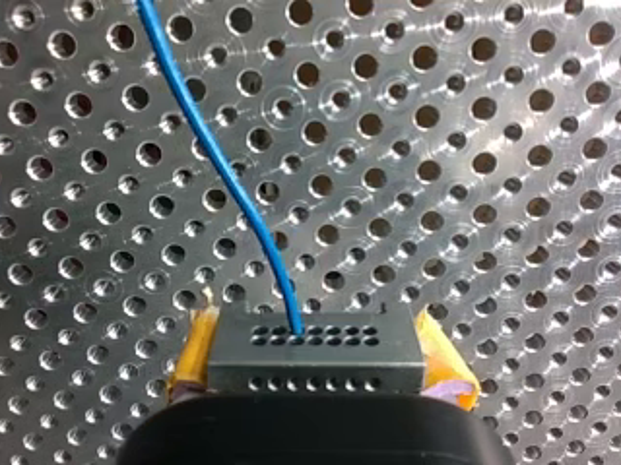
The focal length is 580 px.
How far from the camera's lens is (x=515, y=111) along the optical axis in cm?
21.0

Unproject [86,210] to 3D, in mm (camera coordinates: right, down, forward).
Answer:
(-84, -8, 218)

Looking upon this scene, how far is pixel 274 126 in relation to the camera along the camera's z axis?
0.687 ft

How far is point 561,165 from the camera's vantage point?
218 mm

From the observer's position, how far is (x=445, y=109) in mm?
209

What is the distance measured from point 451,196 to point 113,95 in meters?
0.127

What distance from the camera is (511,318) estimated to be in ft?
0.805

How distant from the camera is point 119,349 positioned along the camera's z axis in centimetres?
24.0

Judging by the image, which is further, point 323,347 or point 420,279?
point 420,279

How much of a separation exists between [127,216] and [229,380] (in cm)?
12.7

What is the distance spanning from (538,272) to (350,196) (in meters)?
0.083

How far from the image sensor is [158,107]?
0.206m

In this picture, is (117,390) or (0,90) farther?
(117,390)

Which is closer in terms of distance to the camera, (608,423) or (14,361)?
(14,361)

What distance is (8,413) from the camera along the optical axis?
0.821ft

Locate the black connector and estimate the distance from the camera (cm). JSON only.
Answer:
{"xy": [317, 341], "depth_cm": 11.6}

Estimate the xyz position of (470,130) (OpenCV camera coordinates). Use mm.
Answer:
(58, -37, 212)

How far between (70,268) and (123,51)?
0.087 metres
